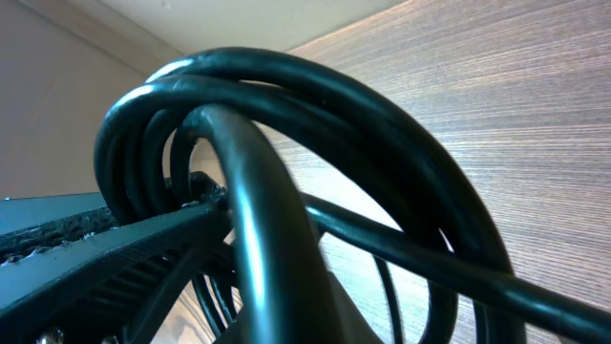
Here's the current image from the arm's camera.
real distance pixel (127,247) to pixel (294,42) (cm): 66.5
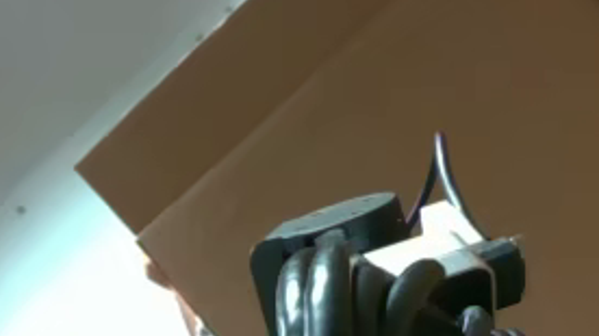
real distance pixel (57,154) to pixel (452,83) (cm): 194.7
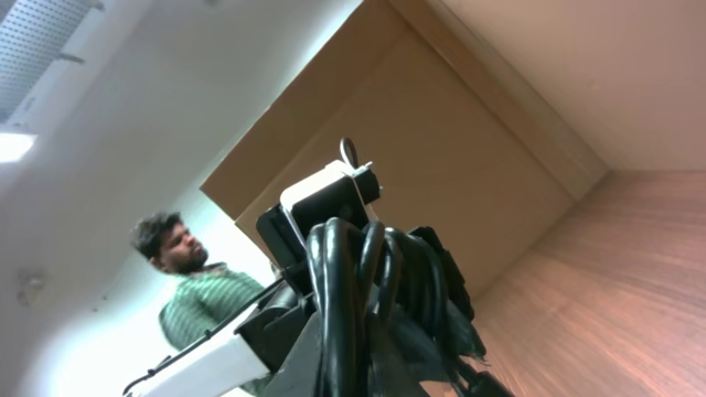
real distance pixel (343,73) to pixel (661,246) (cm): 75.2
